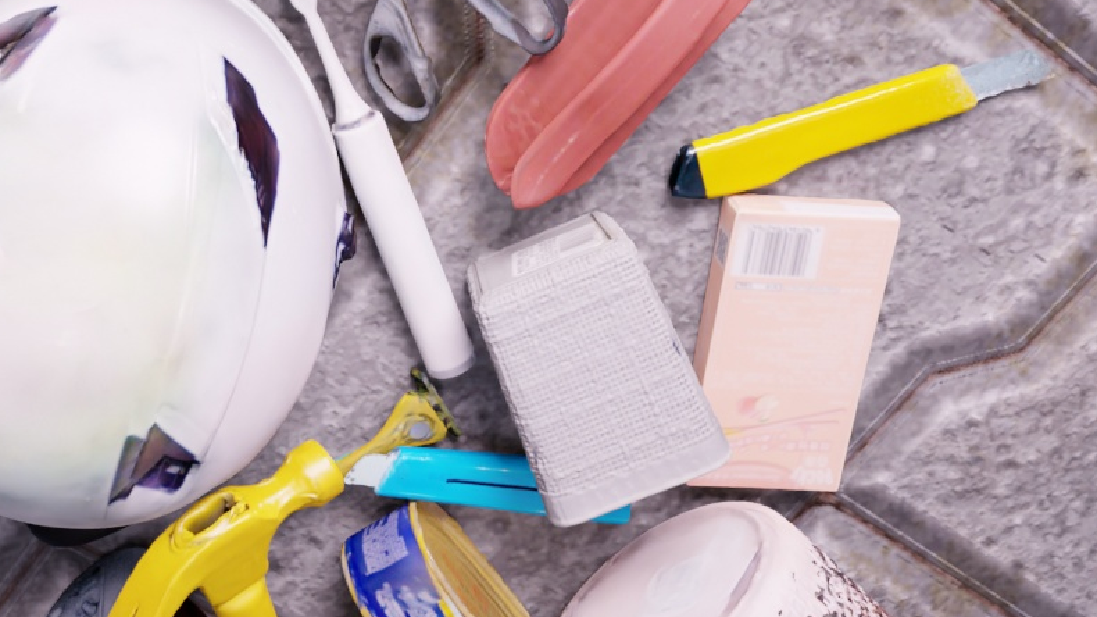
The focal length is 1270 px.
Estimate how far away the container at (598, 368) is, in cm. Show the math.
Edges: (540, 233), (646, 498)
Real size across the line of sight ≈ 13.6 cm
Apparent size = √((646 − 540)² + (498 − 233)²) = 285 px
Depth = focal length × real size / apparent size = 1270 × 13.6 / 285 = 60.6 cm
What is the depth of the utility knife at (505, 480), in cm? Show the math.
Edges: (349, 471), (630, 506)
Real size across the line of sight ≈ 14.6 cm
Apparent size = √((630 − 349)² + (506 − 471)²) = 283 px
Depth = focal length × real size / apparent size = 1270 × 14.6 / 283 = 65.5 cm
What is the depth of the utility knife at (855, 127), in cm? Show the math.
Edges: (669, 181), (1049, 64)
Real size across the line of sight ≈ 19.3 cm
Apparent size = √((1049 − 669)² + (181 − 64)²) = 398 px
Depth = focal length × real size / apparent size = 1270 × 19.3 / 398 = 61.6 cm
